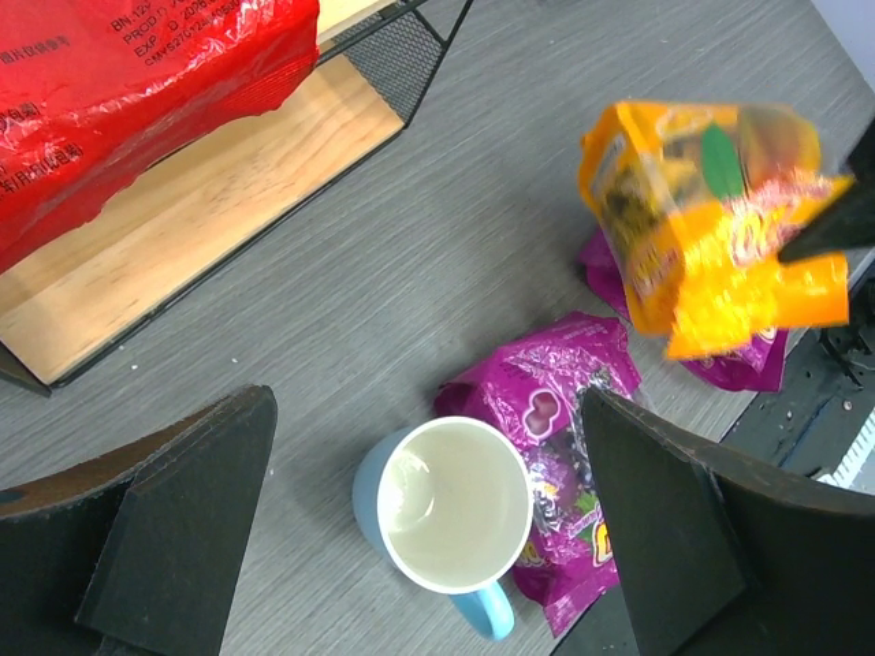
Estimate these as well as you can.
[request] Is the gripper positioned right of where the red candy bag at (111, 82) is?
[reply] yes
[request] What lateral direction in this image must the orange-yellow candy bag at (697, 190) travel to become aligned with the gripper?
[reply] left
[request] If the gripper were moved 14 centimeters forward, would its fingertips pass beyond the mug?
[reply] yes
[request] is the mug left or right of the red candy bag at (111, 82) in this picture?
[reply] right
